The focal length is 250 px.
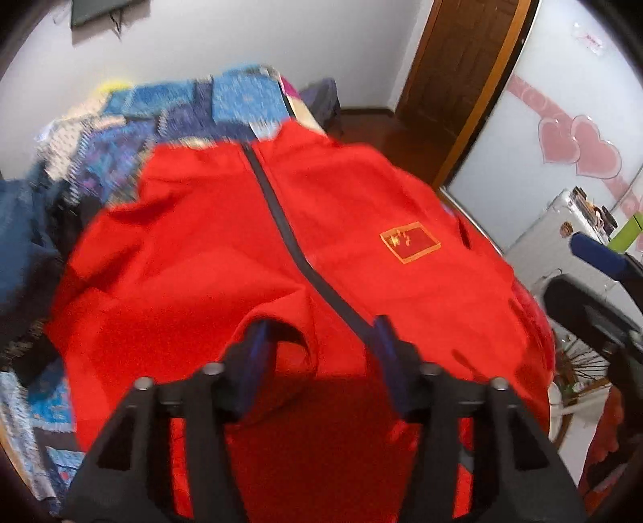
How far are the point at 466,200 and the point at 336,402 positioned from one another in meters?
1.293

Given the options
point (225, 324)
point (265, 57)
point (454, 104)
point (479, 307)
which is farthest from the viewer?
point (454, 104)

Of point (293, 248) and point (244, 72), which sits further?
point (244, 72)

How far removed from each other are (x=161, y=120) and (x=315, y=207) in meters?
0.439

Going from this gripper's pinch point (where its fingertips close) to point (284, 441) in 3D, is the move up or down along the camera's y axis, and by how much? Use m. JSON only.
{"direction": "down", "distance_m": 0.076}

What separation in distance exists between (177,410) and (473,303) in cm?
22.4

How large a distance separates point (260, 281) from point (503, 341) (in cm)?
20.9

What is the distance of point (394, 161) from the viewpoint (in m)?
1.439

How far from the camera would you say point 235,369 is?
0.249ft

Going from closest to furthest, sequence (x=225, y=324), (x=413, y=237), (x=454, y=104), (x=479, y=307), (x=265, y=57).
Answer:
1. (x=225, y=324)
2. (x=479, y=307)
3. (x=413, y=237)
4. (x=265, y=57)
5. (x=454, y=104)

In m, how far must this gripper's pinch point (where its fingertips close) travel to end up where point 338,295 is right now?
0.053

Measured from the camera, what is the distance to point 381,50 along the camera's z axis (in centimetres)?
130.7

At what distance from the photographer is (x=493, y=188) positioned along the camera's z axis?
940 millimetres

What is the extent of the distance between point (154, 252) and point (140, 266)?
22 millimetres

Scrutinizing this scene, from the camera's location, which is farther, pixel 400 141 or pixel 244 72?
pixel 400 141

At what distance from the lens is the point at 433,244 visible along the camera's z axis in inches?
9.38

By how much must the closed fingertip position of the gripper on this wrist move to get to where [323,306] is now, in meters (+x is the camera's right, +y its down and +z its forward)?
(0.001, -0.001, 0.044)

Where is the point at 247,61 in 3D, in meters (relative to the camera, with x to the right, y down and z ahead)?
(-0.414, -1.088, 0.988)

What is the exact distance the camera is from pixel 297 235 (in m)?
0.222

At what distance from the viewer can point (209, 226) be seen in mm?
218

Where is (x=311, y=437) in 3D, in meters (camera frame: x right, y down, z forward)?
(-0.007, 0.106, 0.120)

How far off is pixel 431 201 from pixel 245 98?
0.508 metres

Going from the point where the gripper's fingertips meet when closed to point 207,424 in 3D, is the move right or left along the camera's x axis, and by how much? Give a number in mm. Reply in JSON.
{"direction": "left", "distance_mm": 30}

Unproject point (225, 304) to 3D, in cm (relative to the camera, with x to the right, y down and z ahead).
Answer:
(-6.8, 3.1, 16.2)

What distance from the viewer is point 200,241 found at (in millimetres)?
211

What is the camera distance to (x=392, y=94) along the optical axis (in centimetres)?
175.6

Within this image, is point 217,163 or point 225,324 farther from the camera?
point 217,163
